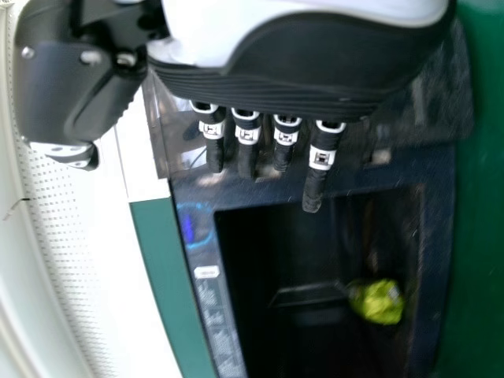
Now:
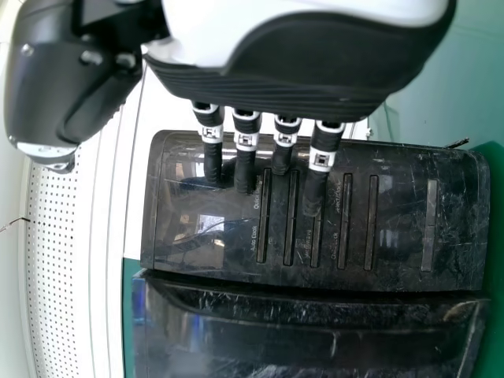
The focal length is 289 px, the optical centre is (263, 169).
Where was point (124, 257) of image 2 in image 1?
[130, 202]
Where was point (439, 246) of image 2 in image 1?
[427, 100]
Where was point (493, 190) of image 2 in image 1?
[466, 48]
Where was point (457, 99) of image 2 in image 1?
out of view
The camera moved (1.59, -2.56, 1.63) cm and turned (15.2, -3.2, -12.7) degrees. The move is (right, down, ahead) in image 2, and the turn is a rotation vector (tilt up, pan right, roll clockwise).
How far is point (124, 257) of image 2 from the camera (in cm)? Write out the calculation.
Same point in image 1: (130, 202)
Lens distortion: too large to triangulate
Estimated depth ~ 66.8 cm
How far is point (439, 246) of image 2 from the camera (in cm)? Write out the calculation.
Same point in image 1: (427, 100)
Lens distortion: too large to triangulate
Estimated depth ~ 17.5 cm
